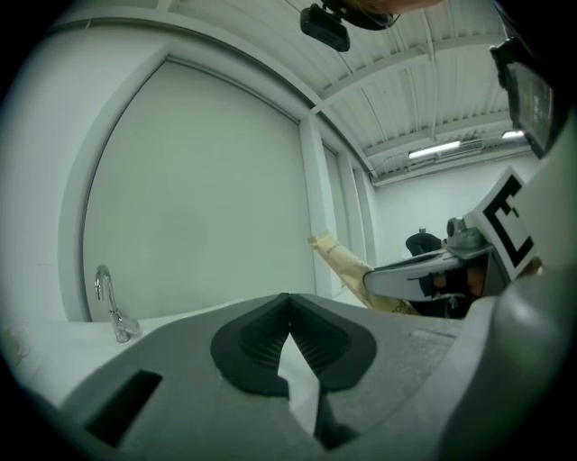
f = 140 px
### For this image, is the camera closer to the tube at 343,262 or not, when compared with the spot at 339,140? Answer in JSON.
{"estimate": true}

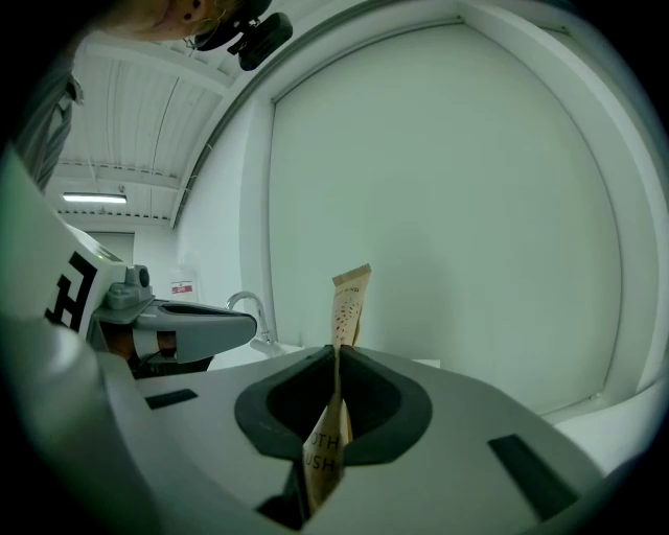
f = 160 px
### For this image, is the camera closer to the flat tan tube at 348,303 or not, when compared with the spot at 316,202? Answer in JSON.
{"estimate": true}

